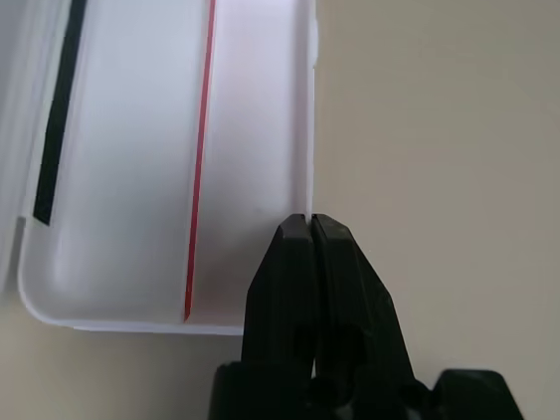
Query: For this image, determine the depth of the white pencil case located at 126,172.
Result: 13.3 centimetres
Query: Tell me the distance between the surface at 429,141 and the white pencil case located at 126,172.
Result: 11.0 centimetres
Query: Is the surface at 321,325 in front of the surface at 75,24, as seen from the camera?
Result: yes
Query: Depth estimate for the surface at 11,175, please.
Result: 12.6 centimetres
Query: From this vantage point, how far off is the surface at 114,140?
Result: 13.6 centimetres
Query: Does the gap between the lens and the surface at 157,165 exceed 7 centimetres?
Result: yes
